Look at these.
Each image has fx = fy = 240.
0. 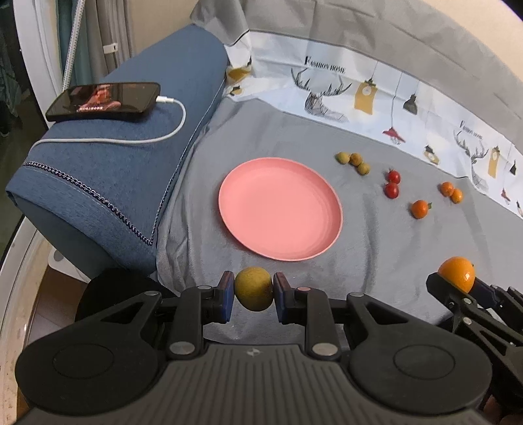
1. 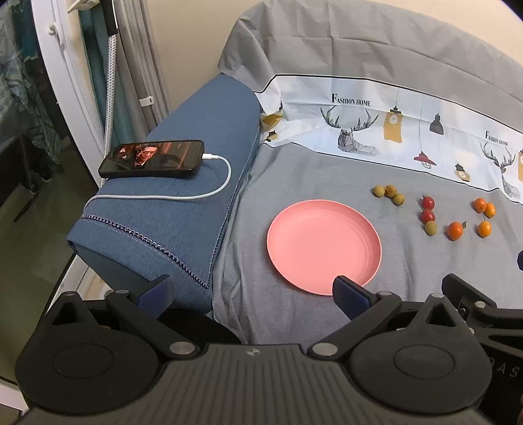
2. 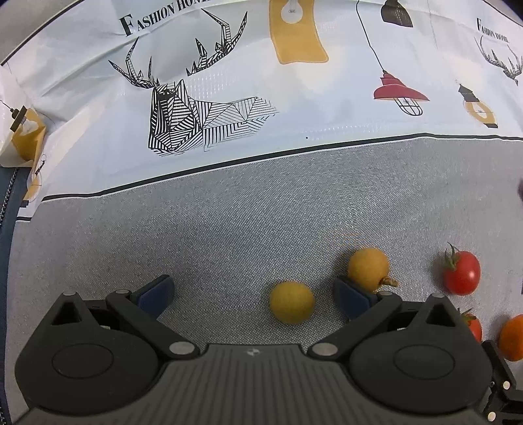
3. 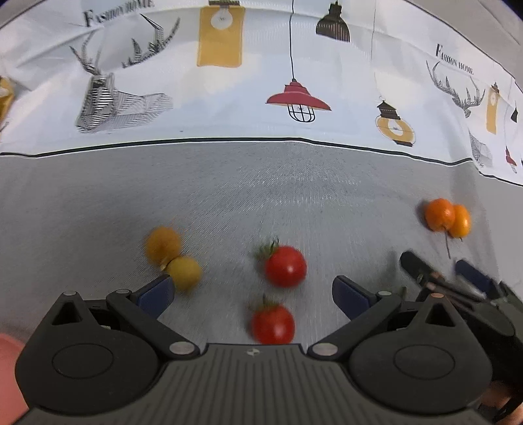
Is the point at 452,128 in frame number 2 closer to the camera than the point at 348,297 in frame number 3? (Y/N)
N
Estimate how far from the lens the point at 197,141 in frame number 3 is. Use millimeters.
230 mm
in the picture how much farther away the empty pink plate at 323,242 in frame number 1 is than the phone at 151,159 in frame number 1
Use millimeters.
88 mm
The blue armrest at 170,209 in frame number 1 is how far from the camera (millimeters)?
296 mm
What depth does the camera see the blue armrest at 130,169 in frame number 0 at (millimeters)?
246 mm
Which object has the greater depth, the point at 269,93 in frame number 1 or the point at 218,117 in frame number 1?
the point at 269,93 in frame number 1
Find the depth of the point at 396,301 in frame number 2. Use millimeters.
83 mm
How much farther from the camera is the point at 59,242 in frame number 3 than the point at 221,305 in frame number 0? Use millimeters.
73 mm
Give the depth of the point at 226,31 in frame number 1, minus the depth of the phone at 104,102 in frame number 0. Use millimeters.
479 mm
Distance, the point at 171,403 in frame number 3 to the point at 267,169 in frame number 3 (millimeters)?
208 mm
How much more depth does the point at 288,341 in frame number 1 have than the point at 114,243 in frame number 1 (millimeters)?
71 mm
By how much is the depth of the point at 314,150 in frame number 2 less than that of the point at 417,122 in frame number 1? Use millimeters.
422 mm
